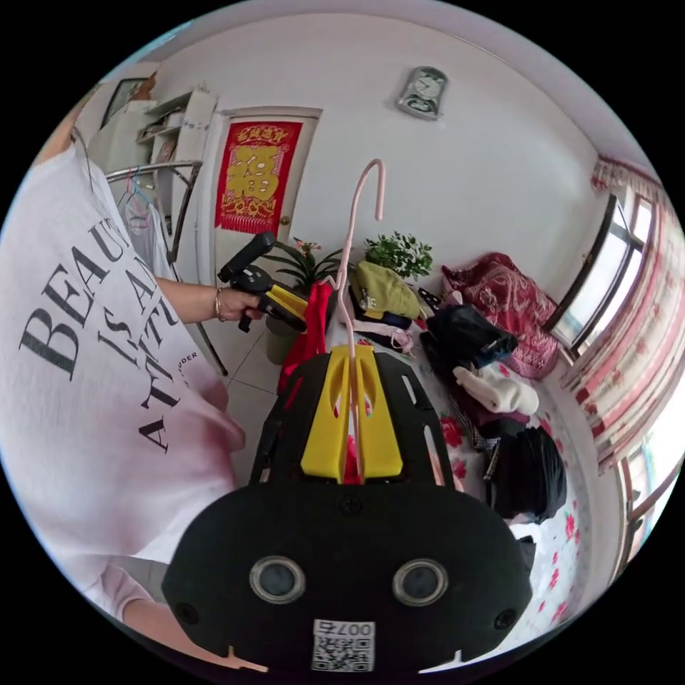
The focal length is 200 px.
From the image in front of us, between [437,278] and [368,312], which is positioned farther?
[437,278]

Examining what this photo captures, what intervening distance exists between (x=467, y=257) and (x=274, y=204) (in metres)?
1.672

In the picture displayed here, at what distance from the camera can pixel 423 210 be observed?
4.035ft

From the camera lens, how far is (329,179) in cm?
124.4

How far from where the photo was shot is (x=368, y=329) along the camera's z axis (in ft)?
2.979

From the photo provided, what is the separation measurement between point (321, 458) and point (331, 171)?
1762 millimetres

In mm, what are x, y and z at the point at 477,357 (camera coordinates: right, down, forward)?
(541, 58, 698)

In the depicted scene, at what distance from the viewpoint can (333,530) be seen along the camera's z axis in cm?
3.7

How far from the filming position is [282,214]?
59.01 inches

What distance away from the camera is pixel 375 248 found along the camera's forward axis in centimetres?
103.4

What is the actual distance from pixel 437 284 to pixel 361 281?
1009 millimetres

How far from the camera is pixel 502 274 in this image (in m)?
1.108

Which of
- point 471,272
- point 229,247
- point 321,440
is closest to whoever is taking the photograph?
point 321,440

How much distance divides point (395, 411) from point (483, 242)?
1793 millimetres

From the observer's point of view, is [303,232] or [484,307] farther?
[303,232]

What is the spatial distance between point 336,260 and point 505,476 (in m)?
1.592

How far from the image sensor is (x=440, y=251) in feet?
4.494

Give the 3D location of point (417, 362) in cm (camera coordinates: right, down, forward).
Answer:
(37.3, 9.5, 94.8)

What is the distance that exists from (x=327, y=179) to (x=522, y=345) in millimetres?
1942

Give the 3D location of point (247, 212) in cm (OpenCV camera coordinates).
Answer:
(-87.6, -121.3, 152.2)

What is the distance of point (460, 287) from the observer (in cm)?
129.3

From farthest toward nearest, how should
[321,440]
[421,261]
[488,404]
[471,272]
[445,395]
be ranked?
[471,272] > [421,261] > [445,395] > [488,404] > [321,440]

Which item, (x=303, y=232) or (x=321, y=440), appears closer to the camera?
(x=321, y=440)
